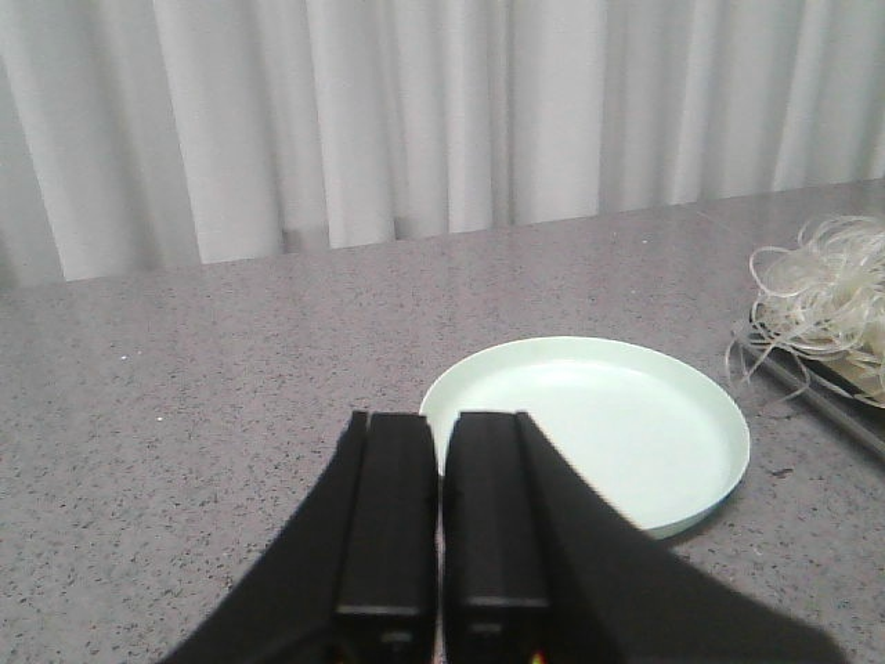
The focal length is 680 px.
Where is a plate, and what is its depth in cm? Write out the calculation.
Position in the image: (653, 435)
Endpoints: (437, 379), (745, 470)
Size in the image = sqrt((745 - 437)^2 + (470 - 379)^2) = 321 px
Real size ≈ 18.3 cm
Distance from the camera = focal length * real size / size in the image = 680 * 18.3 / 321 = 38.8 cm
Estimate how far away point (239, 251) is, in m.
0.708
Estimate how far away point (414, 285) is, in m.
0.622
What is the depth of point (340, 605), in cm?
7.0
